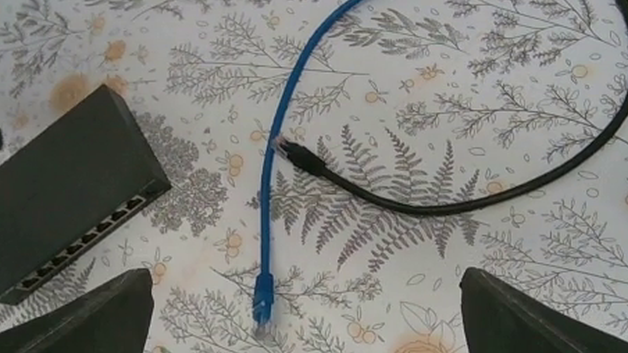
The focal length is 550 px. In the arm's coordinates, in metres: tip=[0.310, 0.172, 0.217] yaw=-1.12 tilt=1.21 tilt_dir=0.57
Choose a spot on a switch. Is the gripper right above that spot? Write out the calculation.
Switch: at (60, 199)
Where the gripper would land: (407, 342)
Error right in the image: about -0.250 m
Error up in the image: about 0.109 m
Image right, in the arm's axes = (cos(yaw), sin(yaw)) = (cos(-1.12), sin(-1.12)) = (0.436, -0.900)
Image up, in the arm's axes = (-sin(yaw), cos(yaw)) = (0.900, 0.436)
Move = error right * image right + error up * image up = -0.250 * (0.436, -0.900) + 0.109 * (0.900, 0.436) = (-0.011, 0.273) m
New position = tip + move = (0.310, 0.172) + (-0.011, 0.273) = (0.299, 0.445) m
Length of the move = sqrt((-0.011)^2 + 0.273^2) = 0.273 m
Lined up (within 0.02 m)? 0.273 >= 0.02, so no
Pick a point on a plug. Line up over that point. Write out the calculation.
Plug: at (263, 309)
Where the gripper would land: (407, 342)
Error right in the image: about -0.083 m
Error up in the image: about 0.020 m
Image right, in the arm's axes = (cos(yaw), sin(yaw)) = (cos(-1.12), sin(-1.12)) = (0.436, -0.900)
Image up, in the arm's axes = (-sin(yaw), cos(yaw)) = (0.900, 0.436)
Move = error right * image right + error up * image up = -0.083 * (0.436, -0.900) + 0.020 * (0.900, 0.436) = (-0.018, 0.083) m
New position = tip + move = (0.310, 0.172) + (-0.018, 0.083) = (0.292, 0.255) m
Length of the move = sqrt((-0.018)^2 + 0.083^2) = 0.085 m
Already lined up (within 0.02 m)? 0.085 >= 0.02, so no
